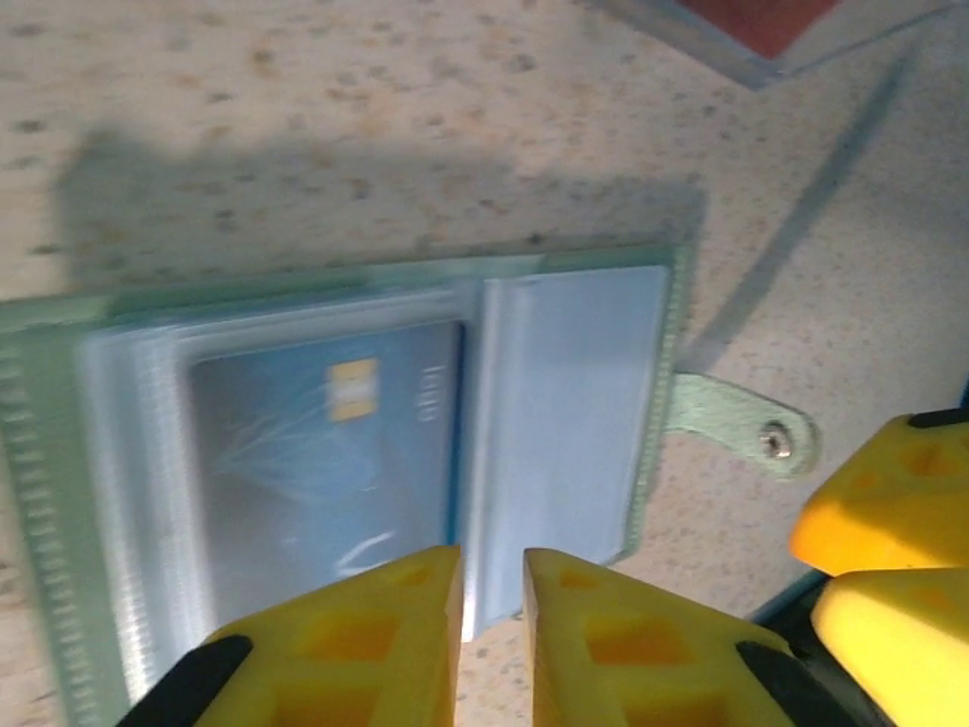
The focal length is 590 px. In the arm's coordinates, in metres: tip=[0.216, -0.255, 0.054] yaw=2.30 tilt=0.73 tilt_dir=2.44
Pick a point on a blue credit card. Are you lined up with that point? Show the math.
Blue credit card: at (324, 438)
Where the gripper would land, going straight down: (380, 487)
Gap right in the picture ~ -0.011 m
Gap up in the picture ~ 0.015 m
Picture right, in the arm's axes = (cos(yaw), sin(yaw)) = (cos(2.30), sin(2.30)) = (-0.666, 0.746)
Picture up, in the arm's axes = (-sin(yaw), cos(yaw)) = (-0.746, -0.666)
Move = gap right * picture right + gap up * picture up = -0.011 * (-0.666, 0.746) + 0.015 * (-0.746, -0.666) = (-0.004, -0.018) m
Target = tip + move = (0.216, -0.255) + (-0.004, -0.018) = (0.212, -0.273) m
Length of the move = sqrt((-0.004)**2 + (-0.018)**2) = 0.018 m
Lined up (within 0.02 m)? 0.018 < 0.02, so yes
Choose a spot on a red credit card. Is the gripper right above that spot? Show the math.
Red credit card: at (768, 26)
Where the gripper would land, going straight down: (380, 487)
Gap right in the picture ~ 0.111 m
Gap up in the picture ~ 0.090 m
Picture right, in the arm's axes = (cos(yaw), sin(yaw)) = (cos(2.30), sin(2.30)) = (-0.666, 0.746)
Picture up, in the arm's axes = (-sin(yaw), cos(yaw)) = (-0.746, -0.666)
Move = gap right * picture right + gap up * picture up = 0.111 * (-0.666, 0.746) + 0.090 * (-0.746, -0.666) = (-0.141, 0.023) m
Target = tip + move = (0.216, -0.255) + (-0.141, 0.023) = (0.075, -0.232) m
Length of the move = sqrt((-0.141)**2 + 0.023**2) = 0.143 m
Lined up (within 0.02 m)? 0.143 >= 0.02, so no
